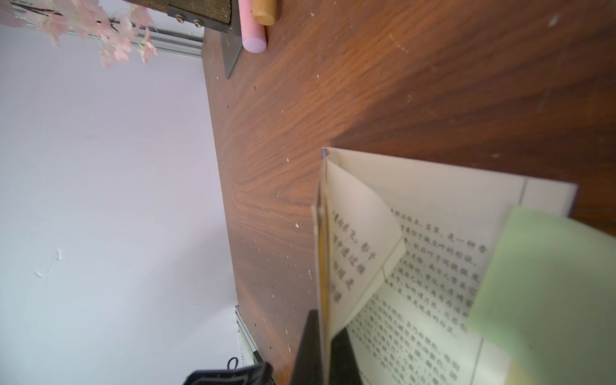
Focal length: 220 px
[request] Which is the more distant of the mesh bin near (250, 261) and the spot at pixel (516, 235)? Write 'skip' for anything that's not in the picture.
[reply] skip
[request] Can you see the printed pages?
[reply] yes
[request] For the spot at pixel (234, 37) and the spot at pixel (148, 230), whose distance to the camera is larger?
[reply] the spot at pixel (148, 230)
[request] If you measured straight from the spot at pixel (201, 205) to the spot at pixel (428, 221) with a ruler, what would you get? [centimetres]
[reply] ~64.3 cm
